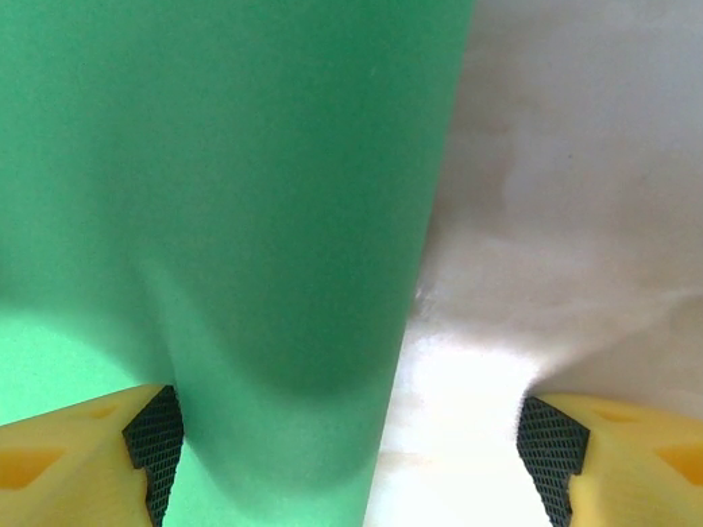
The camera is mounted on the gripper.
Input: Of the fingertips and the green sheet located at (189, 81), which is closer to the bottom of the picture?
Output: The fingertips.
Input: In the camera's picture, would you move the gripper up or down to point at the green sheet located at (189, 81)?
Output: Up.
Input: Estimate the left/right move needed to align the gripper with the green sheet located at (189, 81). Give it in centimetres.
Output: 2.3 centimeters to the left.
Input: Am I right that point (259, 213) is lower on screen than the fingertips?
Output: No.
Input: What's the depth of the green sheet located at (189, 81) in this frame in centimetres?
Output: About 7.3 centimeters.
